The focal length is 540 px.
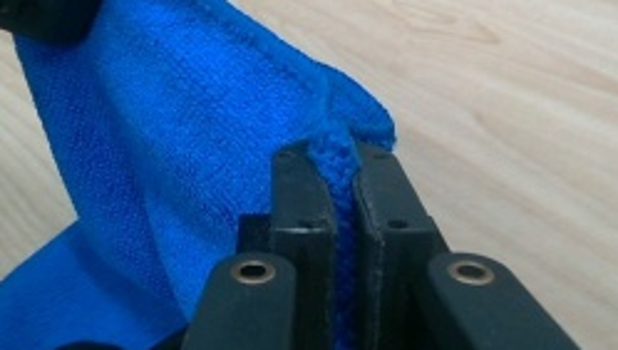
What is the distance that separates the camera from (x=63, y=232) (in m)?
0.213

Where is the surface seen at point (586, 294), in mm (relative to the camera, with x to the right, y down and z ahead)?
(95, 41, 191)

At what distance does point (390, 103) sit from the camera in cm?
25.2

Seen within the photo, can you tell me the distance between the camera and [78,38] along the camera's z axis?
0.133 metres

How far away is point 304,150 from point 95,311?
0.429ft

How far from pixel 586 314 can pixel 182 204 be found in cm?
14.6

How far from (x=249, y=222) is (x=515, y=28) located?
23.2cm

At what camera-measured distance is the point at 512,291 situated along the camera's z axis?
6.7 centimetres

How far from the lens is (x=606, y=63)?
0.255 metres

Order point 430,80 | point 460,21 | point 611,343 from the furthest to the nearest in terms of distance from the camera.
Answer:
point 460,21 → point 430,80 → point 611,343

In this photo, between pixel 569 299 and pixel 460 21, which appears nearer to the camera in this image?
pixel 569 299

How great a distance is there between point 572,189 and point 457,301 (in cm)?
17.4

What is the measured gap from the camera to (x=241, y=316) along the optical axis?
0.061 metres

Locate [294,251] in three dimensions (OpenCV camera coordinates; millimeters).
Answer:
(-2, 11, 76)

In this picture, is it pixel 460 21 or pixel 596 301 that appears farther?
pixel 460 21

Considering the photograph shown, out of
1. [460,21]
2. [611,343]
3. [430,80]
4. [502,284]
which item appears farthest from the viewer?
[460,21]

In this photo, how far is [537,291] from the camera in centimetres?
19.3

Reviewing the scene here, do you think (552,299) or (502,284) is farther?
(552,299)

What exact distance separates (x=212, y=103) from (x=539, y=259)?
0.145 metres

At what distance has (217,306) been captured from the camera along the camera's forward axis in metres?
0.063

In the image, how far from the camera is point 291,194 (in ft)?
0.276

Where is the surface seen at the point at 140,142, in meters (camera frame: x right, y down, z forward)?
(-0.039, -0.008, 0.123)
